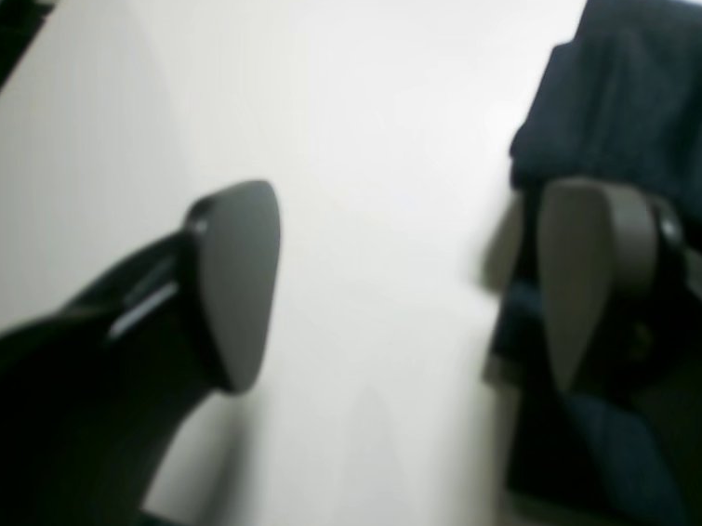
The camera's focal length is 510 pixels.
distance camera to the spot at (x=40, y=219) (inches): 8.0
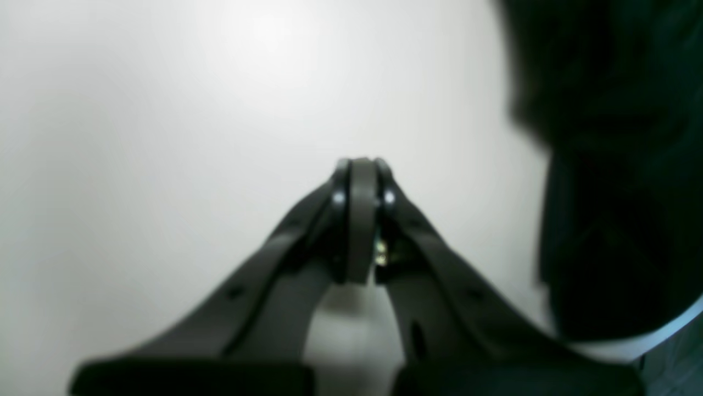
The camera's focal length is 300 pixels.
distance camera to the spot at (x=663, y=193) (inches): 7.3
